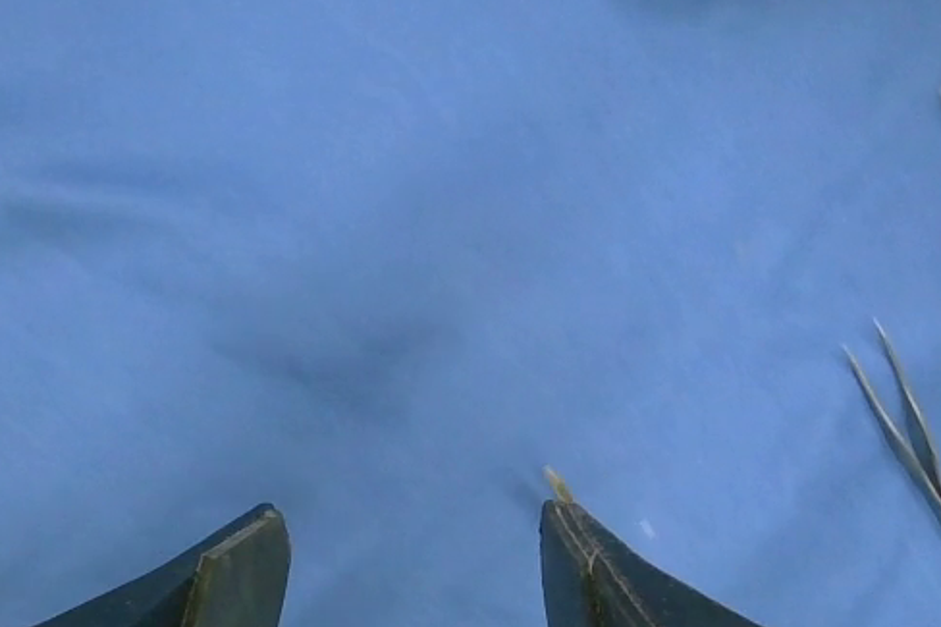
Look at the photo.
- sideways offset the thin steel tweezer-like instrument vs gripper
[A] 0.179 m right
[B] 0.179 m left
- A
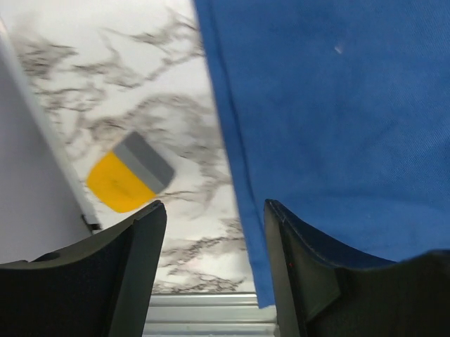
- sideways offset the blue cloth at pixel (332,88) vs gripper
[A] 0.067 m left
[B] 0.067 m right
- B
